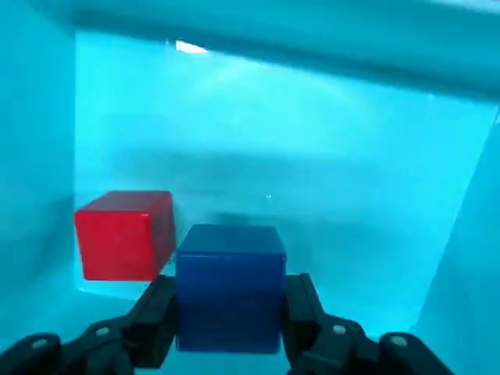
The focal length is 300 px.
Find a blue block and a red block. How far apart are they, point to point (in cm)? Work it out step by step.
Blue block: at (230, 289), depth ≈ 12.0 cm
Red block: at (126, 235), depth ≈ 18.6 cm
Difference in the image plane ≈ 6.9 cm
Depth difference = 18.6 − 12.0 = 6.6 cm
Total distance = √(difference in the image plane² + depth difference²) = √(6.9² + 6.6²) = 9.5 cm
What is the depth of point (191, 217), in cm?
23.7
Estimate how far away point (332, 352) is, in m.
0.086
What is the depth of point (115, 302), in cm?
25.3
